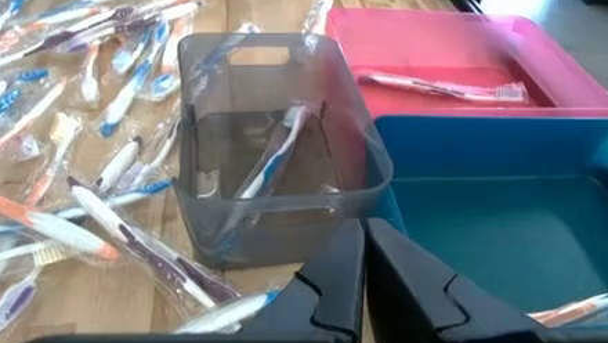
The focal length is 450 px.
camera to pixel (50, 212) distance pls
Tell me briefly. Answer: From the viewpoint of this photo, pixel (50, 212) is 32.1 cm away.
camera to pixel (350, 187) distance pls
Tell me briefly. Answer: From the viewpoint of this photo, pixel (350, 187) is 37.9 cm away.
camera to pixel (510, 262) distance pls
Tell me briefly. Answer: From the viewpoint of this photo, pixel (510, 262) is 34.1 cm away.
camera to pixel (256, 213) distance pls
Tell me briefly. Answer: From the viewpoint of this photo, pixel (256, 213) is 27.4 cm away.
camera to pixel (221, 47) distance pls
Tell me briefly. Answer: From the viewpoint of this photo, pixel (221, 47) is 39.6 cm away.
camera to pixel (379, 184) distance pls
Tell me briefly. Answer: From the viewpoint of this photo, pixel (379, 184) is 29.6 cm away.
